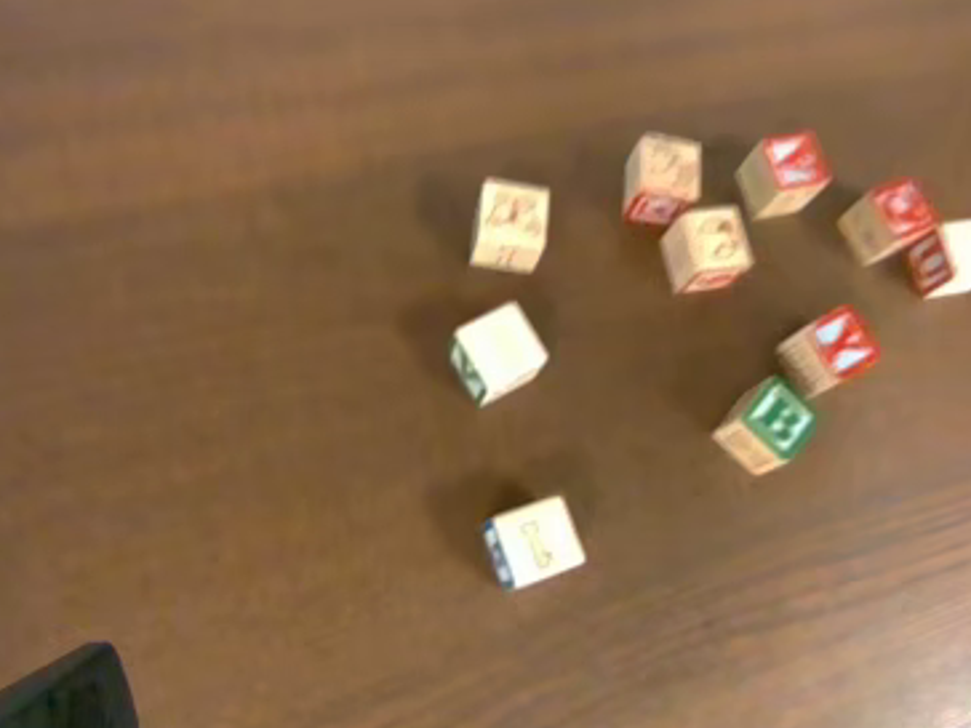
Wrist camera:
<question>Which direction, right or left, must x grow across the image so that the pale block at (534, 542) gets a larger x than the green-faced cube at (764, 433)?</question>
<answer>left</answer>
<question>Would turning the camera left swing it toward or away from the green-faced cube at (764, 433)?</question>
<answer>away from</answer>
